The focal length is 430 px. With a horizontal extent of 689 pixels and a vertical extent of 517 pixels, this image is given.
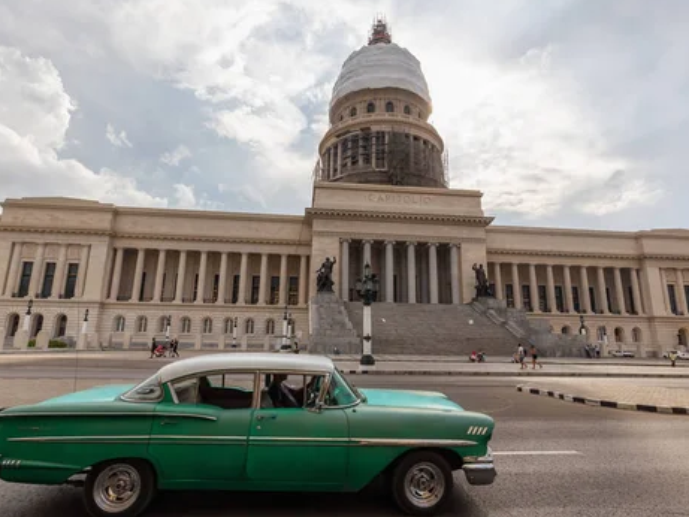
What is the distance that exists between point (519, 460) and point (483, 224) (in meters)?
44.7

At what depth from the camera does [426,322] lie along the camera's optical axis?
119ft

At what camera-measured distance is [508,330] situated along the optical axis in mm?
35060

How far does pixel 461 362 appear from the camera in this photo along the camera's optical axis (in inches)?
1016

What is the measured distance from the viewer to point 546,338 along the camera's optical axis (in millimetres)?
33159

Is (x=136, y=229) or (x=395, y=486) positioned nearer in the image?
(x=395, y=486)

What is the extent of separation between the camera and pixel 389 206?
48243 mm

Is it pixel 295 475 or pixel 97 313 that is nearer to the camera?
pixel 295 475

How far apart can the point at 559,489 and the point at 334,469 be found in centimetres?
272

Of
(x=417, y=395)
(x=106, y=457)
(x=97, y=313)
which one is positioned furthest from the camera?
(x=97, y=313)

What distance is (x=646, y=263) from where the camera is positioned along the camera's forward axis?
53399mm

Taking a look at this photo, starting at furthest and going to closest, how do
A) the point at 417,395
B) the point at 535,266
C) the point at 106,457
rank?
the point at 535,266 > the point at 417,395 > the point at 106,457

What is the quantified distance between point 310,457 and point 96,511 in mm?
1923

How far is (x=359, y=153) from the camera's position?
60842 millimetres

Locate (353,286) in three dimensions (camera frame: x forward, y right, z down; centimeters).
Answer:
(4889, 105, 311)

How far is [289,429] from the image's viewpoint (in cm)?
411

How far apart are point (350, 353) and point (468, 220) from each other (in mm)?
25199

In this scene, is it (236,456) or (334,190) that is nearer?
(236,456)

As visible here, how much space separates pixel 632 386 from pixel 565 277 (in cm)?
4319

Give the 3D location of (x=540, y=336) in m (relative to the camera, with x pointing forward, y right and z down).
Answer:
(33.47, 15.21, 6.08)

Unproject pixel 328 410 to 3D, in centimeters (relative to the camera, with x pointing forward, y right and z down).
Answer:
(430, -16, 150)

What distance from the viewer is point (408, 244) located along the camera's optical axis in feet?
154

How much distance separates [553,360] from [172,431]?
29795 millimetres
